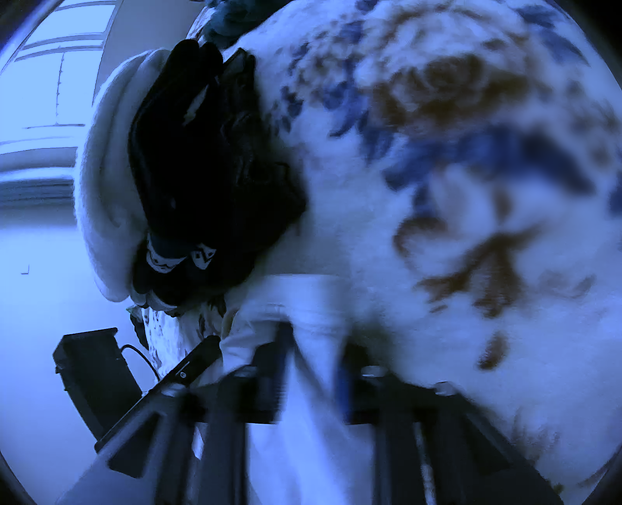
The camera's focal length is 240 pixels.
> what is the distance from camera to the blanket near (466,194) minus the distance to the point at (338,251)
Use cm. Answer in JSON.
{"value_cm": -4.6}
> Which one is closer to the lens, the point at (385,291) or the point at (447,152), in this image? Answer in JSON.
{"value": "point at (447,152)"}
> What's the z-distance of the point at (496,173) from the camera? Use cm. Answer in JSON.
{"value_cm": 6.4}
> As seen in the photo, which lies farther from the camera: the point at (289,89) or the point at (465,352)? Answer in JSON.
{"value": "point at (289,89)"}
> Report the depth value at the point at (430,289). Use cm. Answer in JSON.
{"value_cm": 8.7}
